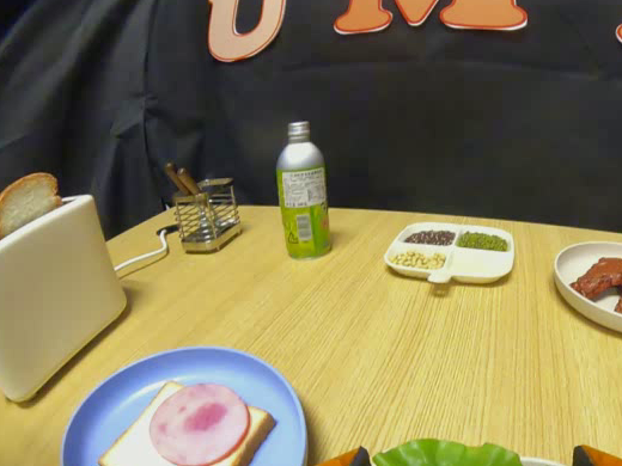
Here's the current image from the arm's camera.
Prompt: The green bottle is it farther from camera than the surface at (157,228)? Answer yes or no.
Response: No

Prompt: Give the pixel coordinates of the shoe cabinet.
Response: Shoe cabinet not found

